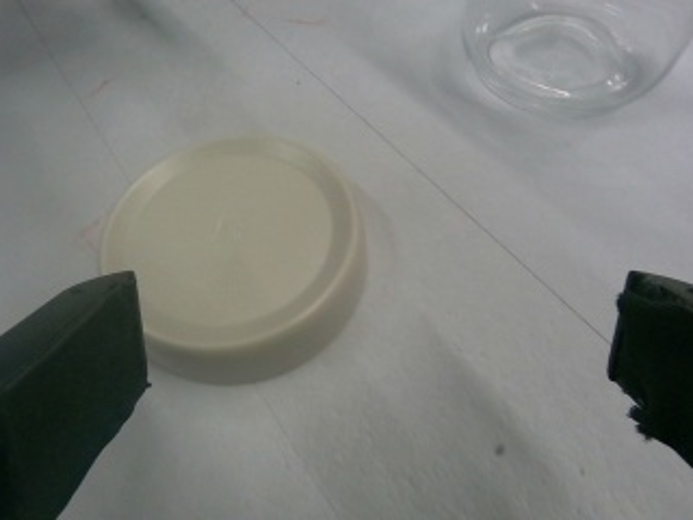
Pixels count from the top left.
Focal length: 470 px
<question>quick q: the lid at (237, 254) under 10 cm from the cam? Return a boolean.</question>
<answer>false</answer>
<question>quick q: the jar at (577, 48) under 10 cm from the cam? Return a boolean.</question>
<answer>false</answer>
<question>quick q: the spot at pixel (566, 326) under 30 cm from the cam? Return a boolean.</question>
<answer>true</answer>
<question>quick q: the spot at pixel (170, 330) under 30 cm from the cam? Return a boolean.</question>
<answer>true</answer>
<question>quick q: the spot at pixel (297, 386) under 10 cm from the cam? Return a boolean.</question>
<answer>false</answer>
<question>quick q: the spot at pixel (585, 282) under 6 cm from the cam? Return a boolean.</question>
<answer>false</answer>
